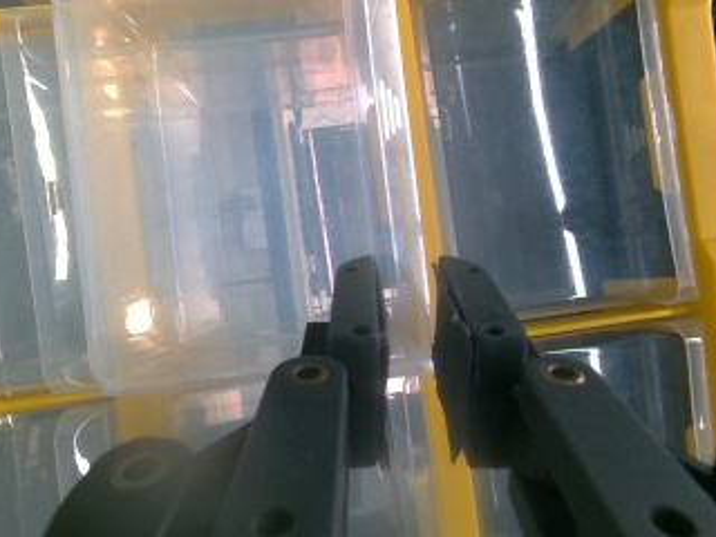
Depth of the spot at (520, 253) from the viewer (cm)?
17.0 centimeters.

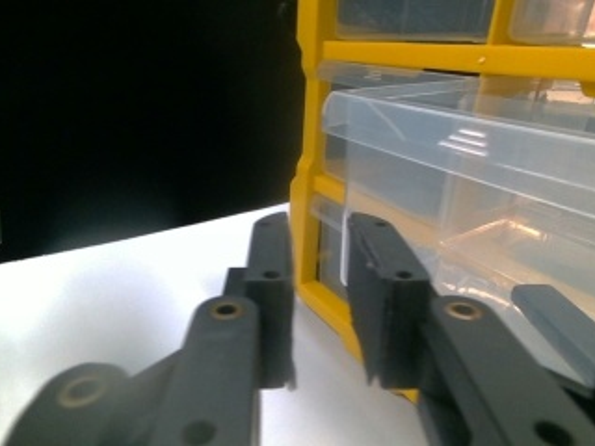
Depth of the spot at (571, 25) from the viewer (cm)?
16.3 centimeters.

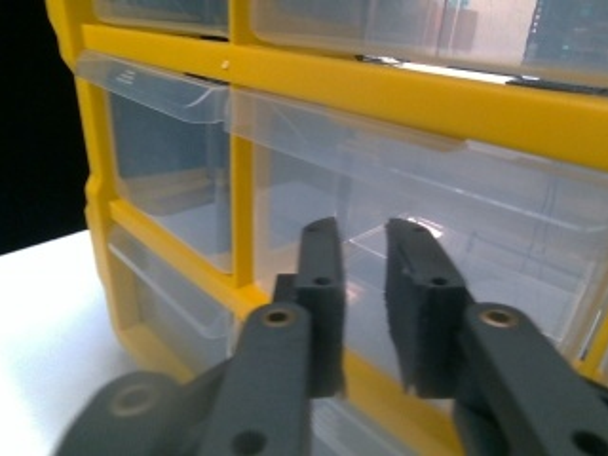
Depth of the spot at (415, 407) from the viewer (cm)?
11.5 centimeters.

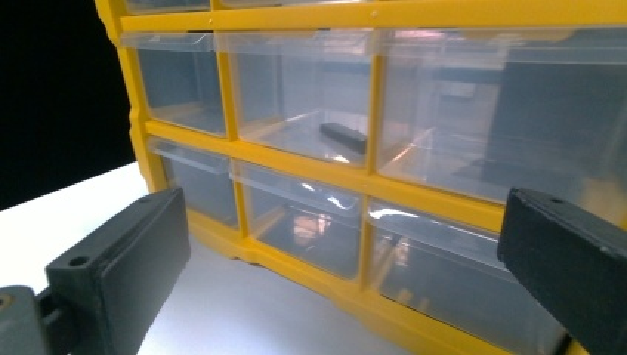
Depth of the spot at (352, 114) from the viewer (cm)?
19.3 centimeters.

